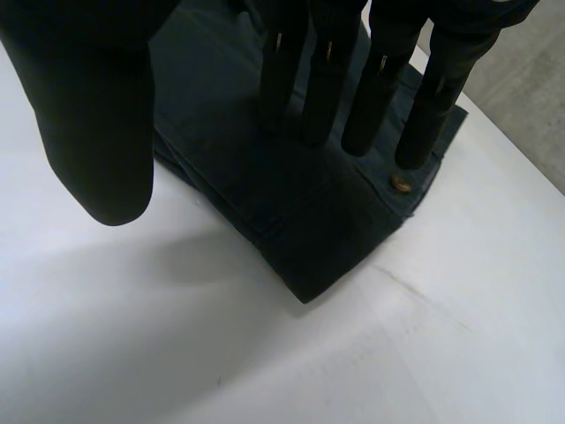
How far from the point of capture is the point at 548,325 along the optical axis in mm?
314

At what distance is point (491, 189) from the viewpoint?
0.419 meters

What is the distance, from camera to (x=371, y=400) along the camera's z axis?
20.9 centimetres

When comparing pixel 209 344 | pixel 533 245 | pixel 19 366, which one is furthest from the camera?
pixel 533 245

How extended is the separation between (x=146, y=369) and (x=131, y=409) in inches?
0.70

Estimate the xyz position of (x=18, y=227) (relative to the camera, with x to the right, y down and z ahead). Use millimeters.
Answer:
(-140, 10, 186)

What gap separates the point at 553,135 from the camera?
548 millimetres

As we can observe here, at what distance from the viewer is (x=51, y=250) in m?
0.186

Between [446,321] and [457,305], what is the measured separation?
23 millimetres

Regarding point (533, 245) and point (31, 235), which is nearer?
point (31, 235)

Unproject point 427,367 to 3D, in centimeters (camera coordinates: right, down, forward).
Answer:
(10.2, 10.9, 23.8)

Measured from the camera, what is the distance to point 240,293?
0.700 feet

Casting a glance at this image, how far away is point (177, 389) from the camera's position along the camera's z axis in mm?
174

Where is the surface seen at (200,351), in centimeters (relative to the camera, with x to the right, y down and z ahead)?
(-4.3, 7.7, 18.8)

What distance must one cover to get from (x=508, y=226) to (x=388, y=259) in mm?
193

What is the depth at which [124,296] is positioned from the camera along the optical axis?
18.8cm

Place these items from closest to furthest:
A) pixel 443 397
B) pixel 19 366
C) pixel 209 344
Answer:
pixel 19 366, pixel 209 344, pixel 443 397

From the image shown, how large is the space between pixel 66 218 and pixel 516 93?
0.678 m

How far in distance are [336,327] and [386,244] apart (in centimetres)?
9.0

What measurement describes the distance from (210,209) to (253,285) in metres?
0.059

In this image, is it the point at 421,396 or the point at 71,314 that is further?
the point at 421,396

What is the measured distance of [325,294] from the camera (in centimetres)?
24.0

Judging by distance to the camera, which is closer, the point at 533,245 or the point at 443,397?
the point at 443,397
